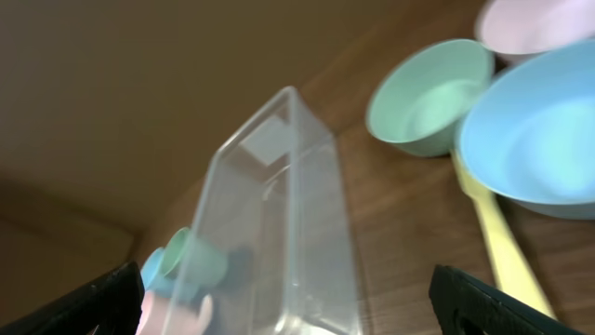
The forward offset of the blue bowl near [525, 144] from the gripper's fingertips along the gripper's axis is 5.8 in.
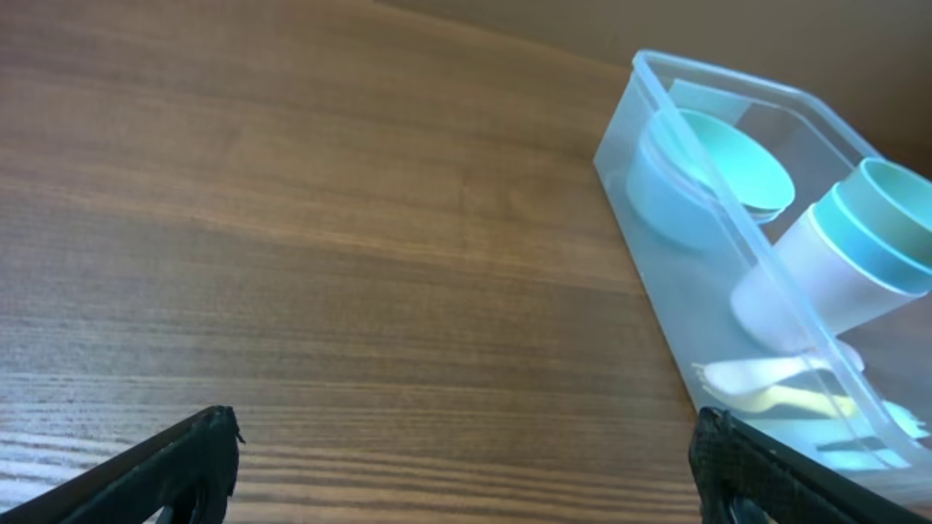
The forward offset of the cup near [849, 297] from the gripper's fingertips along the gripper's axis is 6.6 in.
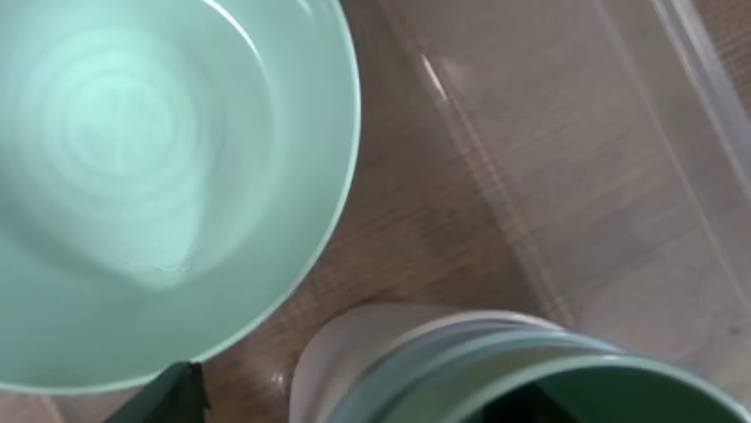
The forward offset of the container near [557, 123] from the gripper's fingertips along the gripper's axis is 4.9 in.
